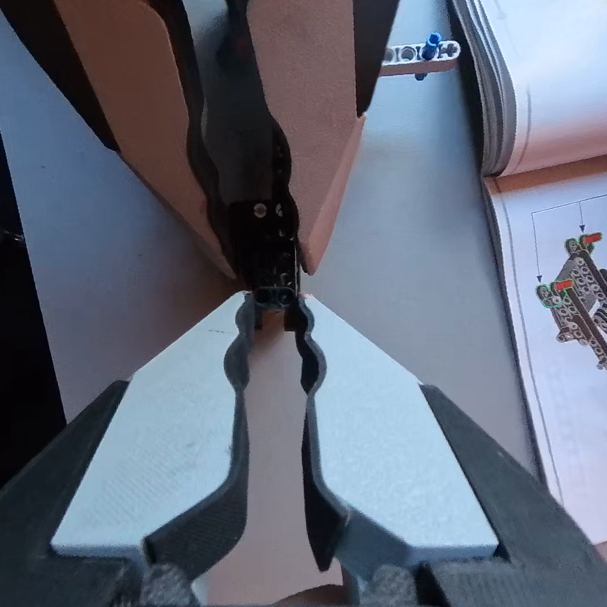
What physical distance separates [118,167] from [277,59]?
126 mm

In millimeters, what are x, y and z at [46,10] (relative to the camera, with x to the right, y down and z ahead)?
(-62, -69, 107)

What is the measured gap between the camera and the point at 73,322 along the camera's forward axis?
0.207 meters

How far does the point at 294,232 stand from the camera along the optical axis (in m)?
0.163

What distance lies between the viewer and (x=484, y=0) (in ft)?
0.690

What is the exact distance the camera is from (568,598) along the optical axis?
5.7cm

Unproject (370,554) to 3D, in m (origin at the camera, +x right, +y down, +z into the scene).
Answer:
(0.010, 0.039, 0.065)

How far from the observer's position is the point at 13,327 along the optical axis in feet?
0.960

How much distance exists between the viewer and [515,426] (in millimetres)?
230

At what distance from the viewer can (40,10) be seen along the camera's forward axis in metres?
0.107

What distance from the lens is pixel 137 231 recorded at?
0.212 m

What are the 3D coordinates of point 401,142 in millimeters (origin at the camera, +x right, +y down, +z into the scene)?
(45, -76, 227)

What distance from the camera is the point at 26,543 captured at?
58 mm
